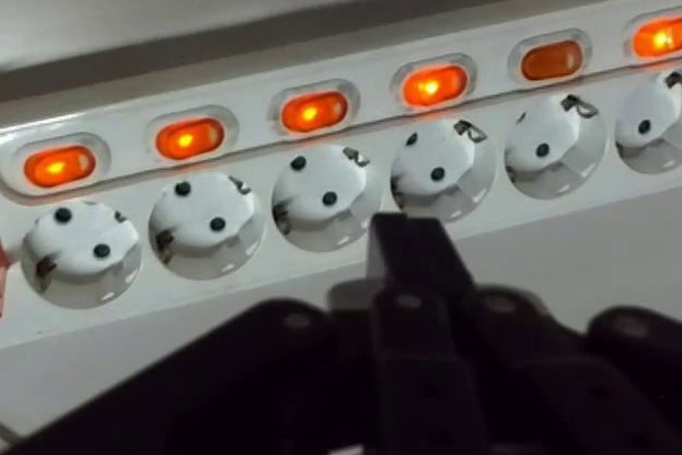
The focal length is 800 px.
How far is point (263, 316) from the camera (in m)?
0.121
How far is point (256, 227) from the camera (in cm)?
27.8
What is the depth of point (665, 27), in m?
0.280
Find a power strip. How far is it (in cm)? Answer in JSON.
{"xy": [215, 200], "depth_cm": 28.2}
